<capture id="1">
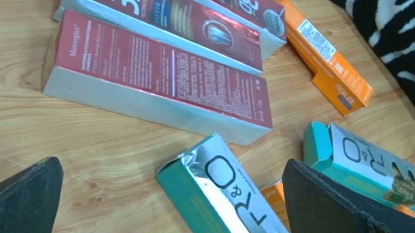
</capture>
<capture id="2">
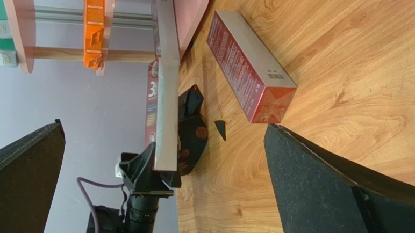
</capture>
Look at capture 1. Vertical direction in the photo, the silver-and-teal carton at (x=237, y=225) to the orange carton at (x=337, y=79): up.
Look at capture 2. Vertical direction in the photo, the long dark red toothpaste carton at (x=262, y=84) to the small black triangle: down.
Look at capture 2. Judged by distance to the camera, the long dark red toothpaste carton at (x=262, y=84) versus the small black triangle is closer.
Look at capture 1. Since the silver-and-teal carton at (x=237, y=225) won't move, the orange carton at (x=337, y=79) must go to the left in the image to meet it.
